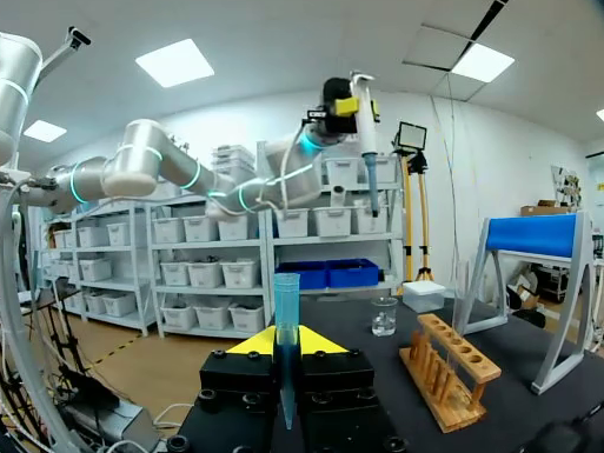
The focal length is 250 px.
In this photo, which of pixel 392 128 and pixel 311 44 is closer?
pixel 311 44

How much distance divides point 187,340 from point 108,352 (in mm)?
840

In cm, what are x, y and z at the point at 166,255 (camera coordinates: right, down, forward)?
(-157.7, 33.1, 258.6)

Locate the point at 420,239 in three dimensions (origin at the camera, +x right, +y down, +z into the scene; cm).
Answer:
(127.1, 12.6, 244.1)

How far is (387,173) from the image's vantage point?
2.00 m

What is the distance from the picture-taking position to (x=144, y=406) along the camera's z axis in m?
0.99

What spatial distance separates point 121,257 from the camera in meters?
2.60

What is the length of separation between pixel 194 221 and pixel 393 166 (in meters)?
1.82

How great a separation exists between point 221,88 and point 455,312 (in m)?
2.89

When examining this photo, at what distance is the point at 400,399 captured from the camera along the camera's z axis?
0.29 meters

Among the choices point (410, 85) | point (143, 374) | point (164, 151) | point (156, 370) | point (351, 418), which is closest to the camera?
point (351, 418)

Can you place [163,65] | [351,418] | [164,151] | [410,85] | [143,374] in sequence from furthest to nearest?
1. [410,85]
2. [163,65]
3. [143,374]
4. [164,151]
5. [351,418]

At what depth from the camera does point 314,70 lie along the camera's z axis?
7.171 ft

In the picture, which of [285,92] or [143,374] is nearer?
[143,374]

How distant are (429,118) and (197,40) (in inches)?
101.93

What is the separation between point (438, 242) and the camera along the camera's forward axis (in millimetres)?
2467

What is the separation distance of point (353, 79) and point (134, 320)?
9.643 ft

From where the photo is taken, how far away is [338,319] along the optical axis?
0.68 meters

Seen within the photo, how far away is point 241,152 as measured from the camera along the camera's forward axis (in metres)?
2.13

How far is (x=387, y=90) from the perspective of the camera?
2.51 m

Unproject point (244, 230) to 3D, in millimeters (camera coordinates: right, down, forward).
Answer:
(-490, 28, 2082)

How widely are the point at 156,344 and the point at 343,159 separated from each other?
2.45 metres

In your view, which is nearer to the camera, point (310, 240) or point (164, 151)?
point (164, 151)
